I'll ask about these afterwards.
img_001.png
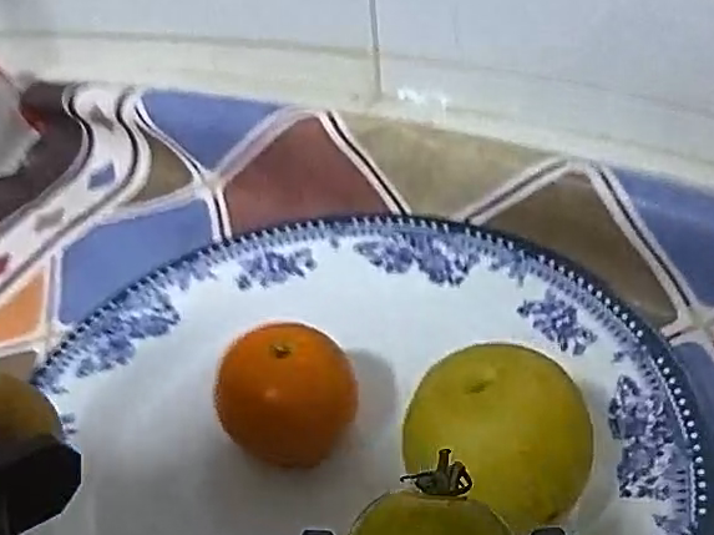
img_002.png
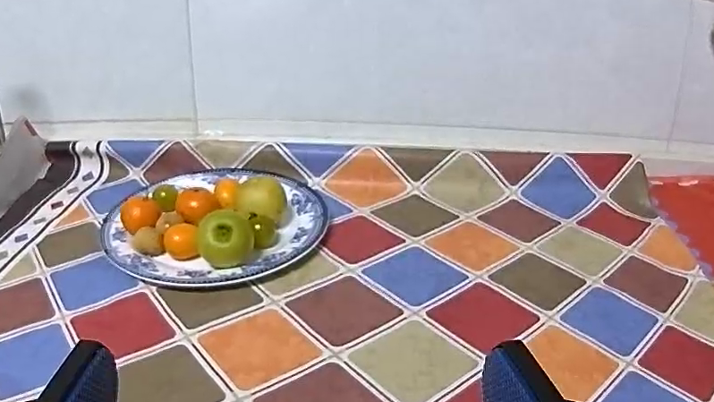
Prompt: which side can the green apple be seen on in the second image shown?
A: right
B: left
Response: B: left

